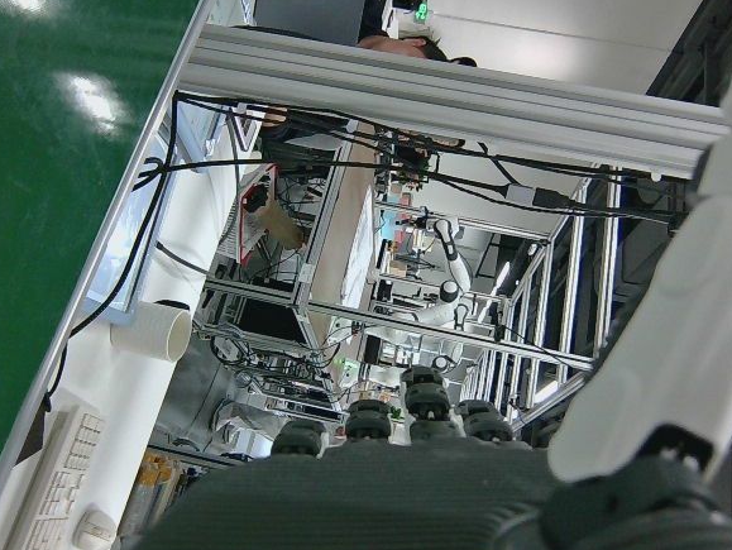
Tell me by how much pixel (170,49) is farther from the camera than pixel (47,221). Answer in a sentence.
=> The difference in camera distance, pixel (170,49) minus pixel (47,221), is 8.7 cm.
i need the depth for pixel (692,240)
Answer in a sentence.
=> The distance from the camera to pixel (692,240) is 8.1 cm.
In this picture, how far from the camera is pixel (670,431)? Answer in a sentence.
=> The depth of pixel (670,431) is 7.6 cm.
What is the depth value of pixel (414,516)? Answer in a sentence.
=> In this image, the depth of pixel (414,516) is roughly 8.6 cm.
Can you measure pixel (170,49) to pixel (670,431)? Answer in a sentence.
=> From pixel (170,49) to pixel (670,431) it is 36.2 cm.
Pixel (215,530) or pixel (625,105), which one's closer? Answer in a sentence.
=> Of pixel (625,105) and pixel (215,530), the one in front from the camera's view is pixel (215,530).
I need the actual distance from pixel (692,240) to pixel (625,105), not the on-screen one. Answer in a sentence.
=> In the real scene, pixel (692,240) and pixel (625,105) are separated by 49.0 cm, point to point.
